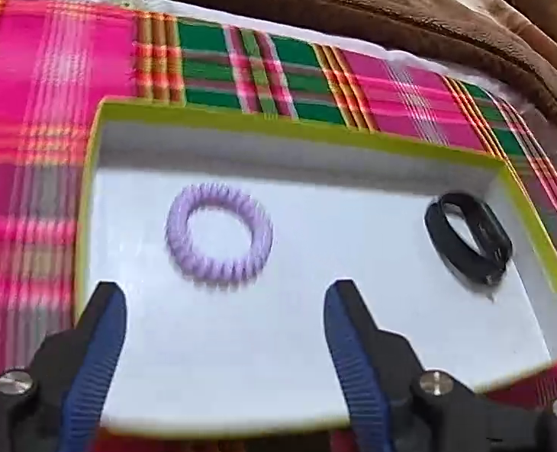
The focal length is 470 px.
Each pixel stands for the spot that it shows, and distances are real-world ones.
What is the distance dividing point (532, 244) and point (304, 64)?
0.699ft

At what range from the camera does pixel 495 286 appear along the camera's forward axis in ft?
0.920

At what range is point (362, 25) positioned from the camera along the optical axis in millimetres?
494

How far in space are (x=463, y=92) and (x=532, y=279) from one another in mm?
211

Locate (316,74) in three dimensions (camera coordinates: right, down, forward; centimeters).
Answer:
(3.0, -11.3, 34.0)

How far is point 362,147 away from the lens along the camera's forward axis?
10.67 inches

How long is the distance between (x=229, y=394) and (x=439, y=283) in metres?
0.143

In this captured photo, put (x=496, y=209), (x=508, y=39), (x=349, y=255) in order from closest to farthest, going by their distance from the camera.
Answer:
(x=349, y=255)
(x=496, y=209)
(x=508, y=39)

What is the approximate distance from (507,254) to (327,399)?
0.518 feet

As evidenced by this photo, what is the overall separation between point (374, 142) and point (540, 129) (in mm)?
566

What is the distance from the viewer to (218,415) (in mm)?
173

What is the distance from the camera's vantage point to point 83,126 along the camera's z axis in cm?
23.1

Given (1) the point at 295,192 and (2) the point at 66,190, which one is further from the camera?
(1) the point at 295,192

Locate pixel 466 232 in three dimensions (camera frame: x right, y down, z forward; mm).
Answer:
(127, 7, 299)

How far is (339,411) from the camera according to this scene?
194 millimetres

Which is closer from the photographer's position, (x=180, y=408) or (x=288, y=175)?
(x=180, y=408)

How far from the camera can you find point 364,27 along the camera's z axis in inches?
19.52

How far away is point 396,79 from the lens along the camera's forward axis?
15.03 inches

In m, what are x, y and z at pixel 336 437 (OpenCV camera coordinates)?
(0.027, 0.092, 0.187)

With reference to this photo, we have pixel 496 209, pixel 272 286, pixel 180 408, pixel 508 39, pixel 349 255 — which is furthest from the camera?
pixel 508 39

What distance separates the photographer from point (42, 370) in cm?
8.0

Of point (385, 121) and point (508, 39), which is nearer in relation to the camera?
point (385, 121)

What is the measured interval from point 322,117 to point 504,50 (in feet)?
1.437
